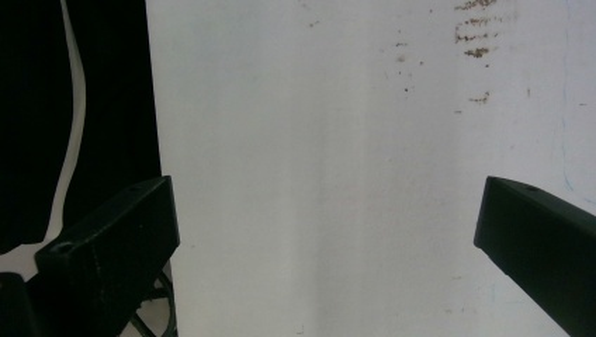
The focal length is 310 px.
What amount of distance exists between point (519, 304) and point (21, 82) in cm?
46.5

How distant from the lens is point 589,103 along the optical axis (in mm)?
216

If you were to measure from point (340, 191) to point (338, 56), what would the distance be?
0.099m

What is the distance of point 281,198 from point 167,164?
91 mm

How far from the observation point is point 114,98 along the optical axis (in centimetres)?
31.9

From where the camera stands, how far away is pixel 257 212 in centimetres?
23.4

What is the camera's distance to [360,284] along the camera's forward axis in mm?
236

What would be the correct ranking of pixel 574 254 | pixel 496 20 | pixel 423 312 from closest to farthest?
pixel 574 254 < pixel 496 20 < pixel 423 312

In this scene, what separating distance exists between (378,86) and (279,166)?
94mm

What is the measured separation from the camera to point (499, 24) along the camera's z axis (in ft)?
0.701

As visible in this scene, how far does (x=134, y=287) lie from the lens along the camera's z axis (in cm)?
7.2

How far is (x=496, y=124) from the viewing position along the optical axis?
0.220 m

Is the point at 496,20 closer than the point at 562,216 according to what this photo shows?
No

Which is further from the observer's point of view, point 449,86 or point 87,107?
point 87,107

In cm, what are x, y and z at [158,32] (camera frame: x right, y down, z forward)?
(-10.2, -10.1, 22.4)

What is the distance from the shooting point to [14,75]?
0.903 ft

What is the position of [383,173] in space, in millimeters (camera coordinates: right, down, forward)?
(64, 3, 227)

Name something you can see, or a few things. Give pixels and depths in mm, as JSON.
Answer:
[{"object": "sheet", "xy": [316, 174], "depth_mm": 229}]
